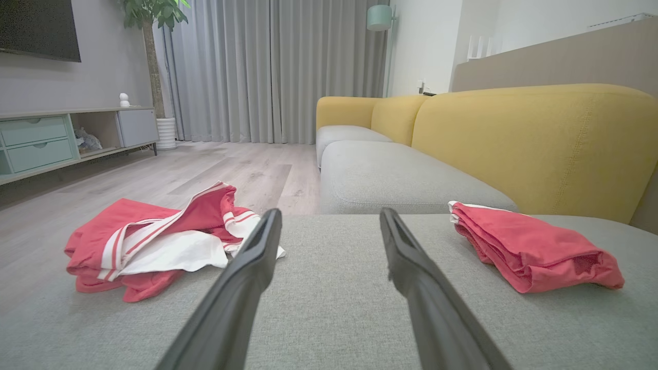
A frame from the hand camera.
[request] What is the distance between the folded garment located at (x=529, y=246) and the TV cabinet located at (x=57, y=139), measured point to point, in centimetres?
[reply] 240.7
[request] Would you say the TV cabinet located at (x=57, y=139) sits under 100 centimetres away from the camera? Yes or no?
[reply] No.
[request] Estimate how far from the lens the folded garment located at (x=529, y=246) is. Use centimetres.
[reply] 29.4
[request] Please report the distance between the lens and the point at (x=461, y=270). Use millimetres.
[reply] 319
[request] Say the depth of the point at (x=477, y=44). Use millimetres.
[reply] 1691
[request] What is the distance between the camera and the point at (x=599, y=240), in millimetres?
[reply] 422
